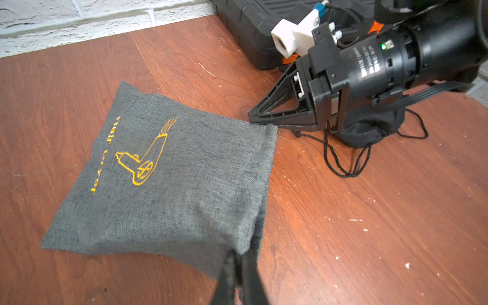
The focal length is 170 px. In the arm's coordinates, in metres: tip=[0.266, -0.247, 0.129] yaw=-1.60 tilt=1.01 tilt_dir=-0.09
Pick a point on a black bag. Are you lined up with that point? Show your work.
Black bag: pixel (369, 130)
Spot straight below the gripper: (230, 260)
Offset right in the image ~ 0.207 m
Offset up in the image ~ 0.161 m
Image right, in the arm's axes = (cos(yaw), sin(yaw)) = (cos(-1.60), sin(-1.60)) = (-0.029, -1.000)
Image up, in the arm's axes = (-sin(yaw), cos(yaw)) = (1.000, -0.029)
Move = offset right * image right + offset up * image up = 0.207 * (-0.029, -1.000) + 0.161 * (1.000, -0.029) = (0.155, -0.212) m
Target = tip + move = (0.266, -0.247) + (0.155, -0.212) = (0.421, -0.459) m
Distance to move = sqrt(0.155**2 + (-0.212)**2) = 0.263 m
Lined up (within 0.02 m)? 0.263 >= 0.02, so no
